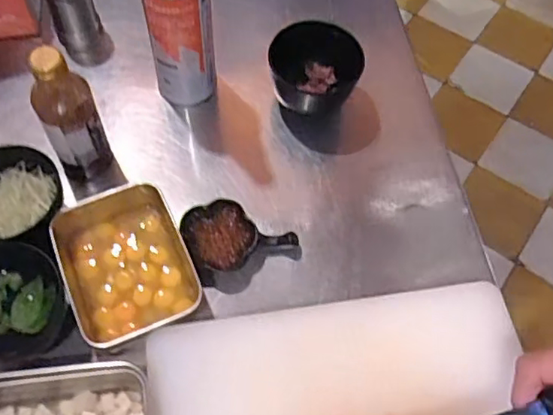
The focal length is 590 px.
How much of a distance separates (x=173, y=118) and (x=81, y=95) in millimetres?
132

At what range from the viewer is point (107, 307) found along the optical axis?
1.734 ft

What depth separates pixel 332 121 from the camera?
64.6 centimetres

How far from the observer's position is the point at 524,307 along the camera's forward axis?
1.513 metres

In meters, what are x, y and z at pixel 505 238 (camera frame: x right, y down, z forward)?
(0.590, 0.079, 1.558)

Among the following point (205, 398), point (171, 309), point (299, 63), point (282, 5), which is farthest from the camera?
point (282, 5)

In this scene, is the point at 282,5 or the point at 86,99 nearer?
the point at 86,99

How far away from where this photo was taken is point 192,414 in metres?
0.449

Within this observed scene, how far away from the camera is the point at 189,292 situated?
0.538 metres

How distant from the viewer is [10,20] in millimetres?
651

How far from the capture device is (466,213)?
1.943ft

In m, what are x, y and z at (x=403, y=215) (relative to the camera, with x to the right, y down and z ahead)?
(0.127, 0.007, 0.595)

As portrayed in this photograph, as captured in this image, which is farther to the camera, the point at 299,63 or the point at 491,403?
the point at 299,63

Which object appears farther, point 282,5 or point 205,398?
point 282,5

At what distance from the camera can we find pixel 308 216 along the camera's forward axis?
58.3 cm

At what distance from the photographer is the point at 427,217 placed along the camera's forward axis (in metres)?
0.589

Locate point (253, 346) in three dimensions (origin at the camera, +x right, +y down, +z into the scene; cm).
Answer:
(-1.9, 11.2, 48.1)

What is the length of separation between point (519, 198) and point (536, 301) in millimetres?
274

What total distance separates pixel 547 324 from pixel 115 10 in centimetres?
128.3

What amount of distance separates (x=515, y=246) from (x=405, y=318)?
1172 mm

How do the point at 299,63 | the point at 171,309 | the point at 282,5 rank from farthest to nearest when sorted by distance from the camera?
1. the point at 282,5
2. the point at 299,63
3. the point at 171,309

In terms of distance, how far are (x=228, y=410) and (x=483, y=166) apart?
133.8 cm

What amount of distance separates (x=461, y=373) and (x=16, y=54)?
60.0 cm
